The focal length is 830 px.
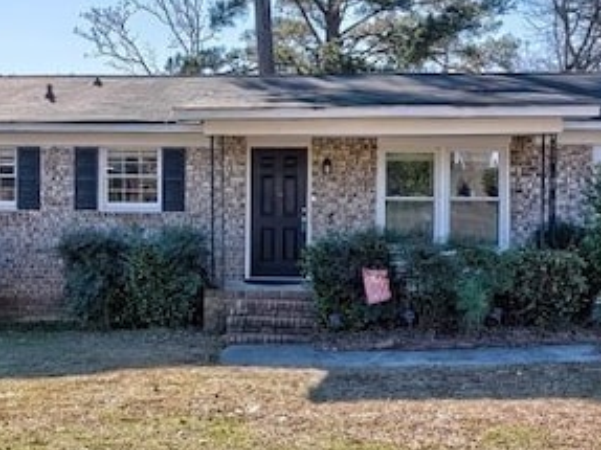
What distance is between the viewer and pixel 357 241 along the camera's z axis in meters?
9.95

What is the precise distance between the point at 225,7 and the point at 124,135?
37.7 feet

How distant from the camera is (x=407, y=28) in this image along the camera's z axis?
69.5 feet

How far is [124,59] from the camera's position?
28.5 metres

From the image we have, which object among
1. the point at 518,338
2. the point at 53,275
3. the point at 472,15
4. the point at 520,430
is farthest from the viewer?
the point at 472,15

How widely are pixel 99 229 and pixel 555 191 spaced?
6.59 m

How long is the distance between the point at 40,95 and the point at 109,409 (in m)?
8.95

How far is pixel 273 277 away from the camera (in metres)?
12.3

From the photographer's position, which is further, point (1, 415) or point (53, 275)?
point (53, 275)

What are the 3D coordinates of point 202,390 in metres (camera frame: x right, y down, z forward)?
(-0.84, 1.41, 7.11)

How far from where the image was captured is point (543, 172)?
11816 mm

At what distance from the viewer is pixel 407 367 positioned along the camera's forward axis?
812 cm

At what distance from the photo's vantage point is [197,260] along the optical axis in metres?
11.3

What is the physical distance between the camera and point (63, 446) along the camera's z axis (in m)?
5.39

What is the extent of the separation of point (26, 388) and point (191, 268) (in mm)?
4133

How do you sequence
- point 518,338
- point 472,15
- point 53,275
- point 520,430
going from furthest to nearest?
point 472,15 > point 53,275 > point 518,338 > point 520,430

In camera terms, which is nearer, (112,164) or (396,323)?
(396,323)

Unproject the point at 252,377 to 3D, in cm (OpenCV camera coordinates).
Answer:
(-45, 141, 769)

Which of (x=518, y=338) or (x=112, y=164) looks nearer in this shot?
(x=518, y=338)

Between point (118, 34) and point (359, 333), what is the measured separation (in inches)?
840

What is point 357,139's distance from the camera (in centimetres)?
1202

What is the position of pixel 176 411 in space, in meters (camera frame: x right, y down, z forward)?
(-0.94, 1.41, 6.32)

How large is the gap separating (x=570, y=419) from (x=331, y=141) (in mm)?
6742
